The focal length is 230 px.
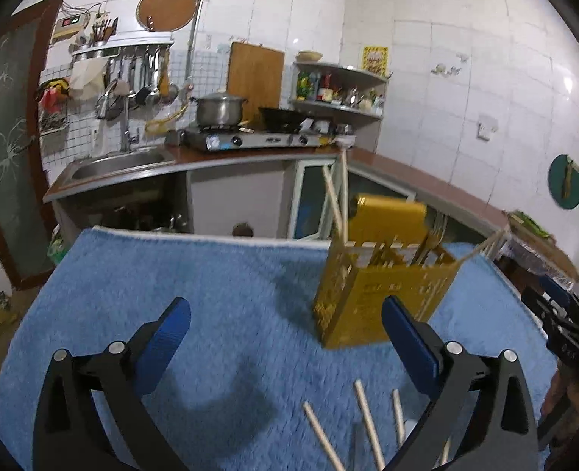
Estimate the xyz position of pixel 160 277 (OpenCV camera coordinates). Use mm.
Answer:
(-196, 64, 314)

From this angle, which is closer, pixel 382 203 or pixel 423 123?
pixel 382 203

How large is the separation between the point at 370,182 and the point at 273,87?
3.181 feet

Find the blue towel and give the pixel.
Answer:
(171,295)

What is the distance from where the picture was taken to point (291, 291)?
33.9cm

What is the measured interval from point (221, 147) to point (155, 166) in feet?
1.01

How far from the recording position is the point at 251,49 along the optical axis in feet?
3.88

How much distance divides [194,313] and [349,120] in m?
1.95

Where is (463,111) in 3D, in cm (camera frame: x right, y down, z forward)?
(118.7, -83.3, 109.1)

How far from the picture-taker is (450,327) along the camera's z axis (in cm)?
29.7

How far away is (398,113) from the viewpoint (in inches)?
58.10

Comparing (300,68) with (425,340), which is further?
(300,68)

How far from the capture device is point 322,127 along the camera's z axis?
172.2 cm

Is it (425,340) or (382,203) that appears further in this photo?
(382,203)

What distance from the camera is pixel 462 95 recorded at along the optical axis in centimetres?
104.5

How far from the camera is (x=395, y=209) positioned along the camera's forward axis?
259mm

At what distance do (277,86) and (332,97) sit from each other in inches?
16.32

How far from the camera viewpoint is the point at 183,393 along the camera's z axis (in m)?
0.18
